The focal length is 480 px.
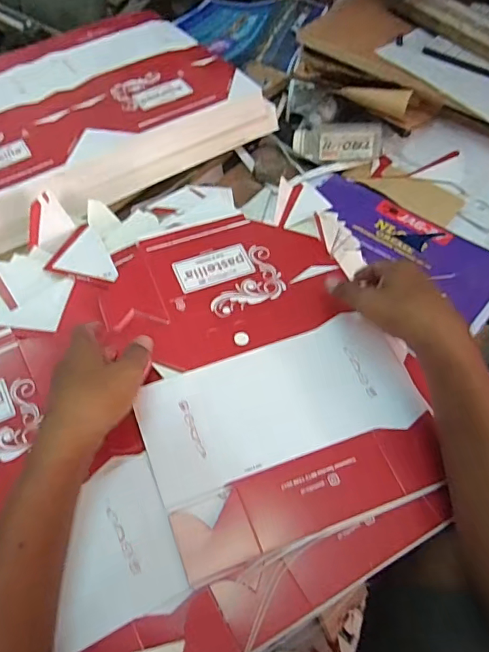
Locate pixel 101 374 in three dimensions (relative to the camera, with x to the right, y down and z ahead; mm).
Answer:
(-114, 39, 369)

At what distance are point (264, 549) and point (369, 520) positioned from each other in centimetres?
9.8

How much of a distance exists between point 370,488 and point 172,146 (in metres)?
0.566

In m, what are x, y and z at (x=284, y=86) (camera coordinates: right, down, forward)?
(0.070, -0.429, 0.915)

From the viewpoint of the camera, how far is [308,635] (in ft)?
3.279

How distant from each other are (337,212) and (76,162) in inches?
15.29

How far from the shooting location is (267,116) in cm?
81.6

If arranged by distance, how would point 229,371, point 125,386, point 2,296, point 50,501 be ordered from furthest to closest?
point 2,296 > point 229,371 > point 125,386 > point 50,501

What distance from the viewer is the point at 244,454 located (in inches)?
16.97

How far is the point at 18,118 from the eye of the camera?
77.5 cm

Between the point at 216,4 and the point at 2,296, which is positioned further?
the point at 216,4

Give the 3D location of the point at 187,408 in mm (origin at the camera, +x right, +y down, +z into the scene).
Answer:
(-56, 81, 455)

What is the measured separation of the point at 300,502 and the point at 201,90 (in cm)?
65.9

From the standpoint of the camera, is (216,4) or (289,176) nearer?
(289,176)

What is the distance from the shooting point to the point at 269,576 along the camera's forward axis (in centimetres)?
38.4

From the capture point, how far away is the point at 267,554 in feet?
1.289

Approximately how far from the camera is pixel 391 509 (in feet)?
1.376

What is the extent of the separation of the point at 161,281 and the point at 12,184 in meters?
0.301

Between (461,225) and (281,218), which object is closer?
(281,218)

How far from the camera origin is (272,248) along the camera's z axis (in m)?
0.581

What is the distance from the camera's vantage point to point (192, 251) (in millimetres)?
577

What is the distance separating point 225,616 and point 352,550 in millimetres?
122

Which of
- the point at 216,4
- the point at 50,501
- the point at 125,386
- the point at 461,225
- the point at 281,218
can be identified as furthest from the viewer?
the point at 216,4
